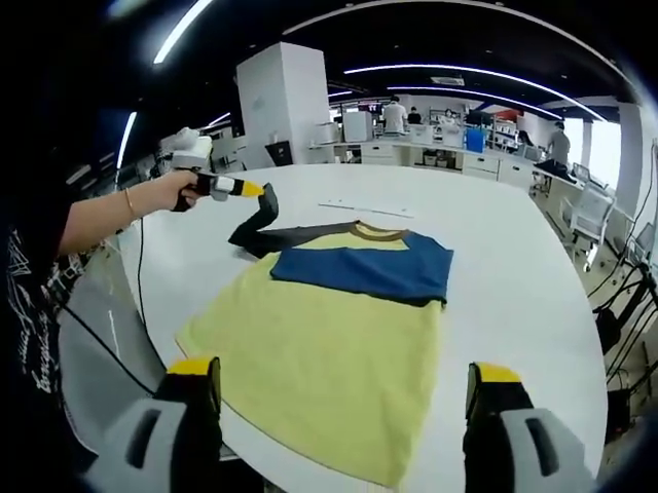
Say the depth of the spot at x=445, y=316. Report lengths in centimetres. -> 26.4 cm
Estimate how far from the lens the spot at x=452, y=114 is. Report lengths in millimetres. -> 4486 mm
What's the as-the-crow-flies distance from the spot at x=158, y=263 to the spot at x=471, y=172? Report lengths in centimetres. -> 252.5 cm
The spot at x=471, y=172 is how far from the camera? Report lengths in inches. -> 71.5 in
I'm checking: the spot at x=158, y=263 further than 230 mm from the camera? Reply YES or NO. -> YES
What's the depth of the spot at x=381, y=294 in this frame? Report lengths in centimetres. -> 30.8 cm
